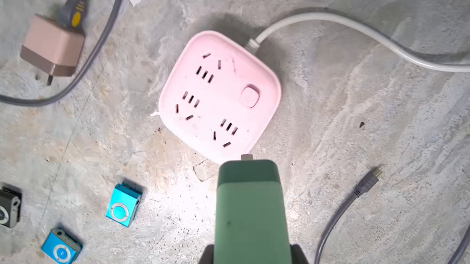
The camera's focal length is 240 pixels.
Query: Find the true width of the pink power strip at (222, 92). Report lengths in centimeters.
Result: About 10.0 cm across.
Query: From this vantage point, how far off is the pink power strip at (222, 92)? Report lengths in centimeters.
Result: Depth: 21.7 cm.
